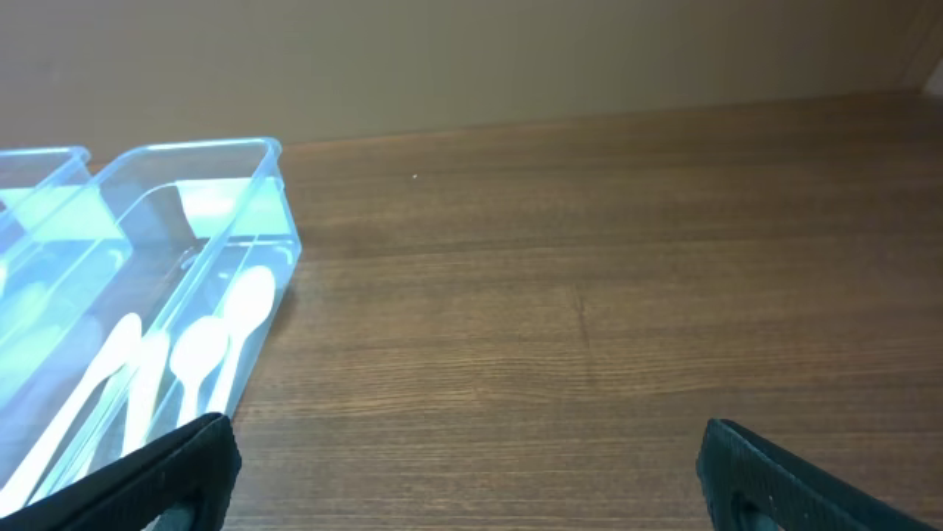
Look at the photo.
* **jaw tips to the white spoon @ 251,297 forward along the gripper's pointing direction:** 242 mm.
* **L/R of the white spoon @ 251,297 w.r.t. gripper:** Left.
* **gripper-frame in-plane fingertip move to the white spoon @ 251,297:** Left by 164 mm / down by 100 mm.
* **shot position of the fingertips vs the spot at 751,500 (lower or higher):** Higher.
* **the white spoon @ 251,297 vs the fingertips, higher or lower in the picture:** Higher.
